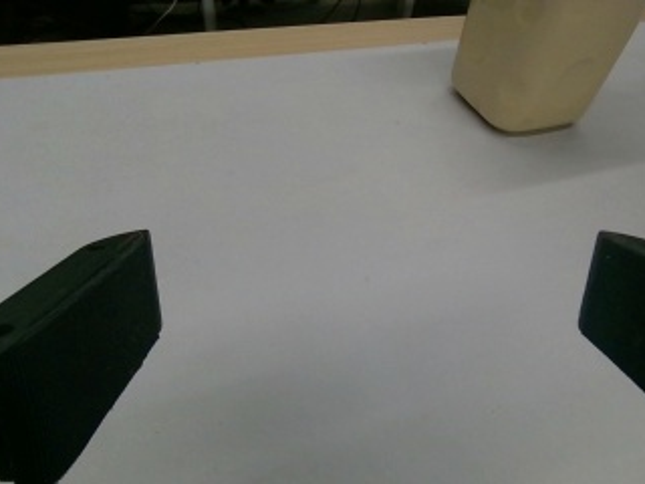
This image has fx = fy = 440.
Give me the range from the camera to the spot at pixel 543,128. 0.310 m.
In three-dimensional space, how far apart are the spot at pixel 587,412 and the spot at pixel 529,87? 0.198 m.
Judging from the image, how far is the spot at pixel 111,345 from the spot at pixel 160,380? 0.109 m.
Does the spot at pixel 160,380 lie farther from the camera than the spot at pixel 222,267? No.
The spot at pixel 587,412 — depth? 0.174 m.
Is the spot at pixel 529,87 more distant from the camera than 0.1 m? Yes.
